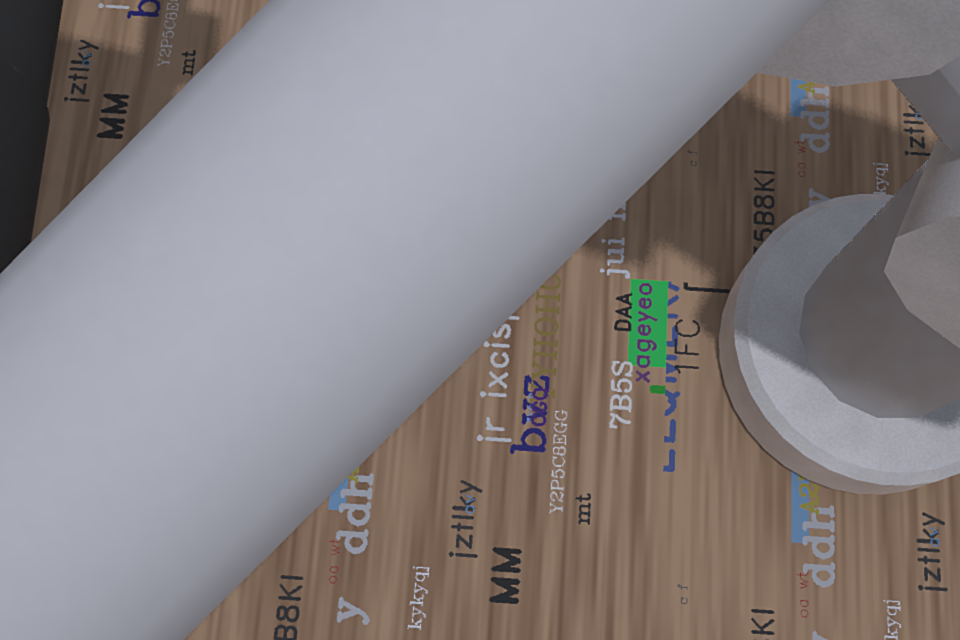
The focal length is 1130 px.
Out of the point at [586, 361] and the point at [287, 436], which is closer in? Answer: The point at [287, 436]
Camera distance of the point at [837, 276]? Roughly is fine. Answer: 368 millimeters
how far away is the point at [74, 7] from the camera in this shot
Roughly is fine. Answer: 479 millimeters
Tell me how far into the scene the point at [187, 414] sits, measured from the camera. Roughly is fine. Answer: 160 millimeters
